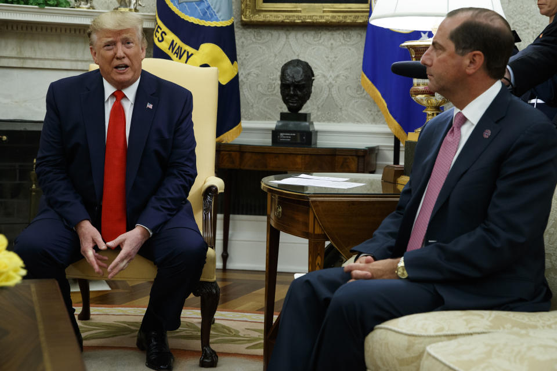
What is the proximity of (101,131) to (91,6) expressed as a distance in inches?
76.8

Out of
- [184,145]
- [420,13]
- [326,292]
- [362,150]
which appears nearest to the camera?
[326,292]

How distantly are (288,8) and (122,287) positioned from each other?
212cm

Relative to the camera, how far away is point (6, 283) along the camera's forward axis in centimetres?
114

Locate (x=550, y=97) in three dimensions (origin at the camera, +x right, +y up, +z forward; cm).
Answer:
(110, 36, 238)

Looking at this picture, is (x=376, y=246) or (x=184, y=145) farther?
(x=184, y=145)

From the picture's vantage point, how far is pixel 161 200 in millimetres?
2346

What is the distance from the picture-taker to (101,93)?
7.96 feet

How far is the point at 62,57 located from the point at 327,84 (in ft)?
6.00

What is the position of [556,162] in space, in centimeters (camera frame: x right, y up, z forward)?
(70, 6, 148)

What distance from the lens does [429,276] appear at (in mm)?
1533

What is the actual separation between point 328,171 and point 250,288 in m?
0.87

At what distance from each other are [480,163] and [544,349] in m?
0.50

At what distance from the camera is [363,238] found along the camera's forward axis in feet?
6.83

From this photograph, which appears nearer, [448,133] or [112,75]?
[448,133]

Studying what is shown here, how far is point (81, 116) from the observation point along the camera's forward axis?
93.4 inches

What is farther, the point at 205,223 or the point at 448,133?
the point at 205,223

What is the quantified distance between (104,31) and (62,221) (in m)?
0.78

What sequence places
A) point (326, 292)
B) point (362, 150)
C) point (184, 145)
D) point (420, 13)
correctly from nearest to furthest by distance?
1. point (326, 292)
2. point (420, 13)
3. point (184, 145)
4. point (362, 150)

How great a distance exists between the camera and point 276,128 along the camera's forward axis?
12.3 ft

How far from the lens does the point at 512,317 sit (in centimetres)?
143

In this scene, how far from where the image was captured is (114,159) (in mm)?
2344

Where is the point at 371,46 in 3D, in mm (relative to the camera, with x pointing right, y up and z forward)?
(600, 899, 3787)
